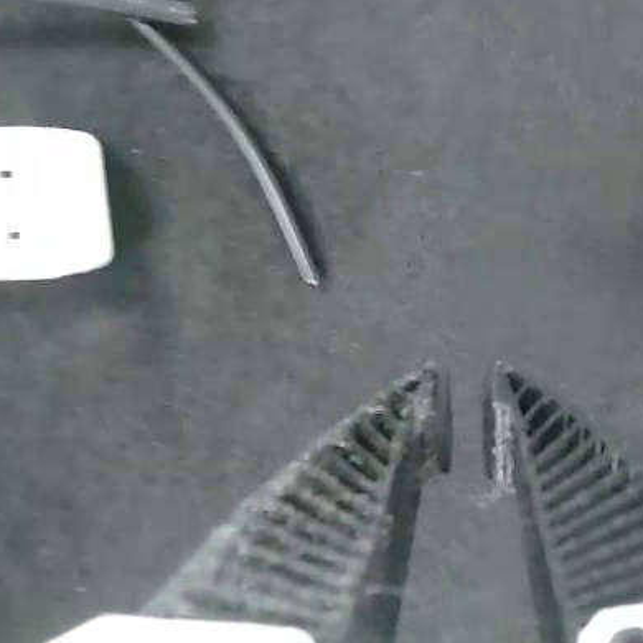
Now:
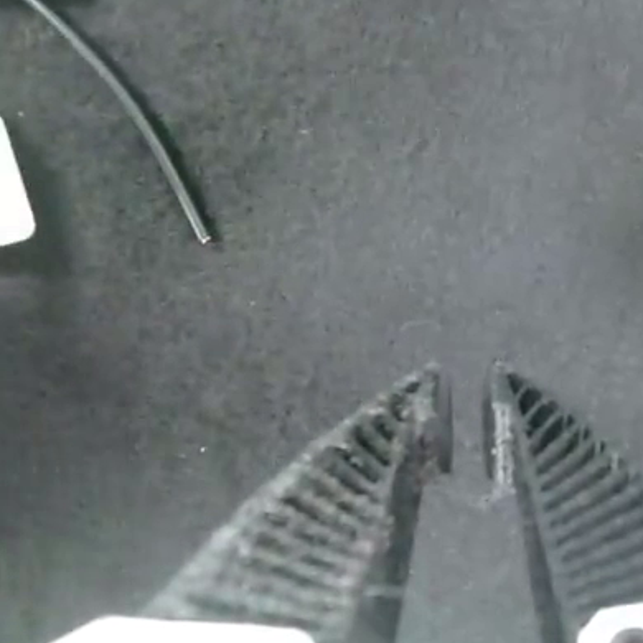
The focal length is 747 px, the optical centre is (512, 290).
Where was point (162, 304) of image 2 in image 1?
[265, 344]
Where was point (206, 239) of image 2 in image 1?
[313, 281]
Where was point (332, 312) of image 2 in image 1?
[435, 356]
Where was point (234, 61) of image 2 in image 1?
[352, 103]
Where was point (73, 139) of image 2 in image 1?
[186, 177]
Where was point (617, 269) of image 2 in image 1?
out of view
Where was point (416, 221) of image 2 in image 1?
[524, 266]
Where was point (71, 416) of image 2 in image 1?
[166, 457]
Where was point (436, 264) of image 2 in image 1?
[542, 309]
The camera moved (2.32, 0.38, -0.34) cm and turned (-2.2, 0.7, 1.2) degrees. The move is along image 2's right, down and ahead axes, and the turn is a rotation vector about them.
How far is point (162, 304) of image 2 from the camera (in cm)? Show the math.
Match in image 1: (265, 344)
Lens distortion: small
With the camera's turn undone = (265, 344) rotated by (2.2, -0.7, -1.2) degrees = (256, 321)
Parallax in x = 256 - 162 = 94 px
Pixels from centre = 256 - 512 = -256 px
Depth = (focal length × move right - pixels from centre × move ahead) / parallax = (747 × 2.32 - (-256) × (-0.34)) / 94 = (1733.04 - 87.04) / 94 = 1646 / 94 = 17.5 cm
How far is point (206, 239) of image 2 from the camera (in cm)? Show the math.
Match in image 1: (313, 281)
Lens distortion: small
With the camera's turn undone = (313, 281) rotated by (2.2, -0.7, -1.2) degrees = (303, 256)
Parallax in x = 303 - 206 = 97 px
Pixels from centre = 303 - 512 = -209 px
Depth = (focal length × move right - pixels from centre × move ahead) / parallax = (747 × 2.32 - (-209) × (-0.34)) / 97 = (1733.04 - 71.06) / 97 = 1661.98 / 97 = 17.1 cm
